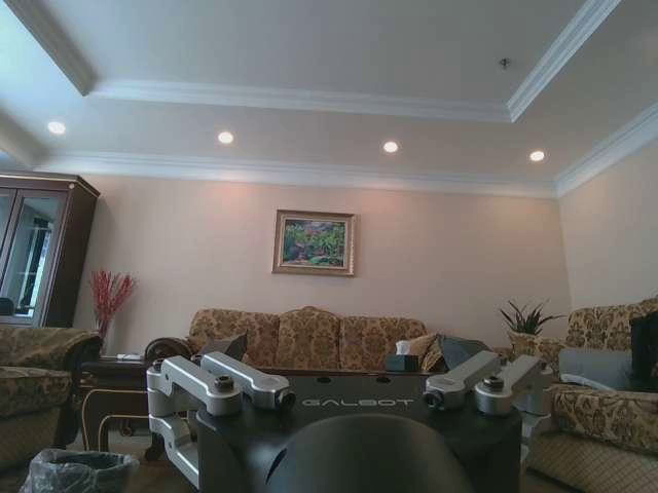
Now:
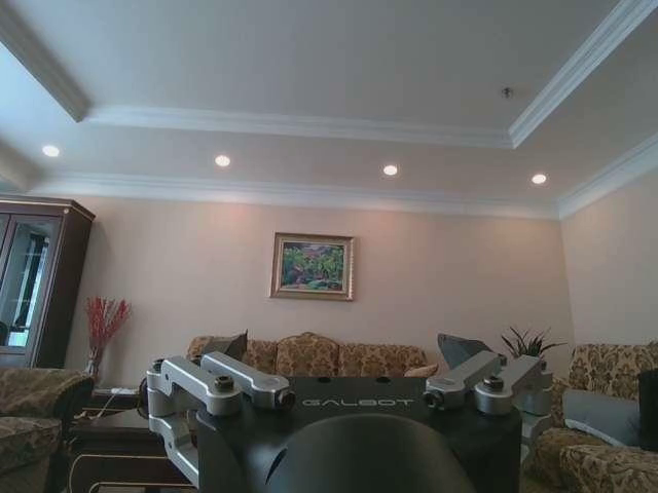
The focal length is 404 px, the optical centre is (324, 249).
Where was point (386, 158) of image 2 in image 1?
[386, 134]
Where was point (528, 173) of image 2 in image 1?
[527, 149]
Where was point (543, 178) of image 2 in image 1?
[541, 155]
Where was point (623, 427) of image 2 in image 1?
[616, 375]
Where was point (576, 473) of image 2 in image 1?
[570, 414]
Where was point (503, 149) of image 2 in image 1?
[501, 123]
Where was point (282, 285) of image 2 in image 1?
[284, 260]
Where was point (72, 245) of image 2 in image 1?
[77, 221]
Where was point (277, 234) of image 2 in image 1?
[278, 211]
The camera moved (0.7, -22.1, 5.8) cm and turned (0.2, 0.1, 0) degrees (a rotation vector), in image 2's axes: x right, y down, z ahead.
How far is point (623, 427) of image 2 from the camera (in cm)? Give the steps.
In image 1: (616, 375)
Lens distortion: small
Without the rotation = (616, 375) rotated by (-0.2, -0.1, 0) degrees = (615, 376)
Shift in y = 376 - 427 = -51 px
Pixels from centre = 376 - 249 = 127 px
Depth = (focal length * move down - pixels from centre * move ahead) / shift = (404 * (-22.1) - 127 * 5.8) / (-51) = (-8928.4 - 736.6) / (-51) = -9665 / (-51) = 189.5 cm
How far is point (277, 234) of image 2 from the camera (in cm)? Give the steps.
In image 1: (278, 211)
Lens distortion: small
Without the rotation = (278, 211) rotated by (-0.2, -0.1, 0) degrees = (277, 212)
Shift in y = 212 - 234 = -22 px
Pixels from centre = 212 - 249 = -37 px
Depth = (focal length * move down - pixels from centre * move ahead) / shift = (404 * (-22.1) - (-37) * 5.8) / (-22) = (-8928.4 - (-214.6)) / (-22) = -8713.8 / (-22) = 396.1 cm
